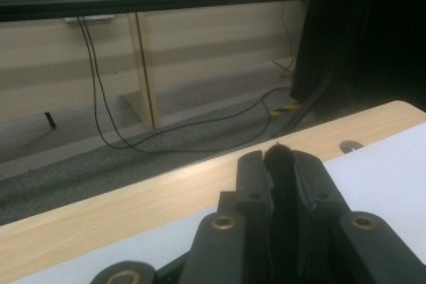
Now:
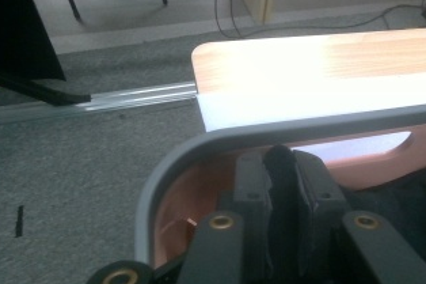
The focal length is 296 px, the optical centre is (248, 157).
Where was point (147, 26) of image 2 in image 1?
[33, 153]
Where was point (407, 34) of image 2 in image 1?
[195, 169]
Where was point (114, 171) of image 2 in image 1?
out of view
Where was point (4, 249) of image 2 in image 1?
out of view
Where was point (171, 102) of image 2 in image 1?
hidden
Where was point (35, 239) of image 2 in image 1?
out of view
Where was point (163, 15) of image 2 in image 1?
[51, 139]
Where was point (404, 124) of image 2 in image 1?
out of view
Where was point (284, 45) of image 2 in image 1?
[73, 212]
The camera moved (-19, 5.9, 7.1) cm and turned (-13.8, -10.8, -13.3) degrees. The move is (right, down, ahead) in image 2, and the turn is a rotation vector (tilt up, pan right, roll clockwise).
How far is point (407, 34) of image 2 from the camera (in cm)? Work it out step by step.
Match in image 1: (195, 169)
Lens distortion: small
Without the rotation = (195, 169) rotated by (13.8, 10.8, 13.3) degrees = (258, 91)
Shift in x = 258 − 407 = -149 px
Pixels from centre = 258 − 248 = 10 px
Depth = (focal length × move right − pixels from centre × move ahead) / shift = (296 × (-19) − 10 × 7.1) / (-149) = (-5624 − 71) / (-149) = -5695 / (-149) = 38.2 cm
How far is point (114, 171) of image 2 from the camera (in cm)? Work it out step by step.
Match in image 1: out of view, so can't triangulate
Depth by eye ≈ 94.5 cm
